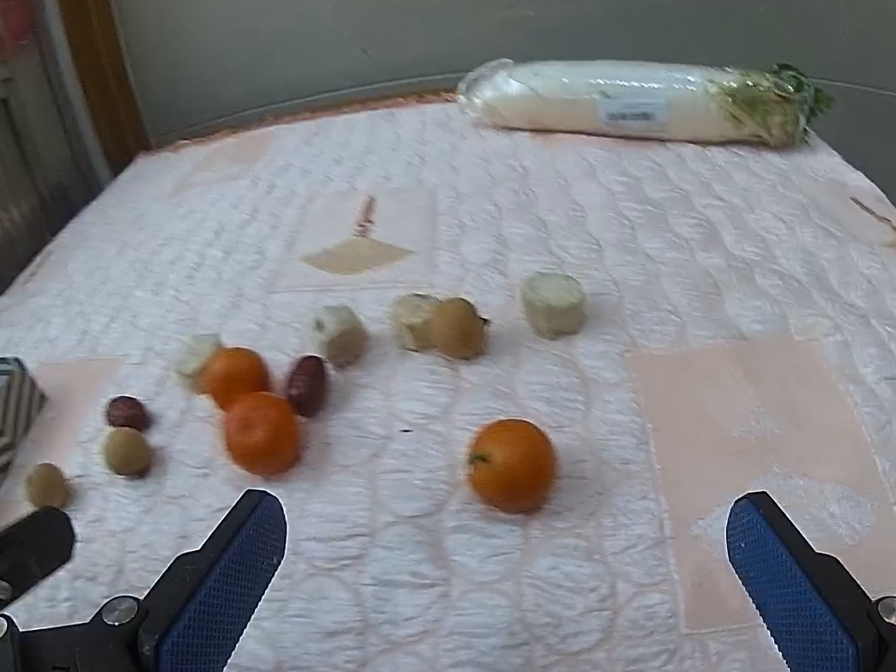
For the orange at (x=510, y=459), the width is 0.030 meters.
